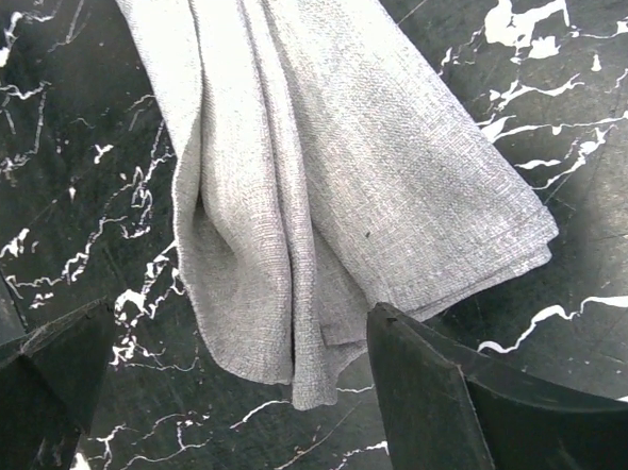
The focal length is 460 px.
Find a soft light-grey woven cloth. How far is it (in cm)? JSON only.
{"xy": [352, 203], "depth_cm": 17.0}
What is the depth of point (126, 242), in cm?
25.0
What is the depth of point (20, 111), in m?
0.277
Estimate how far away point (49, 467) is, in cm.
10.3
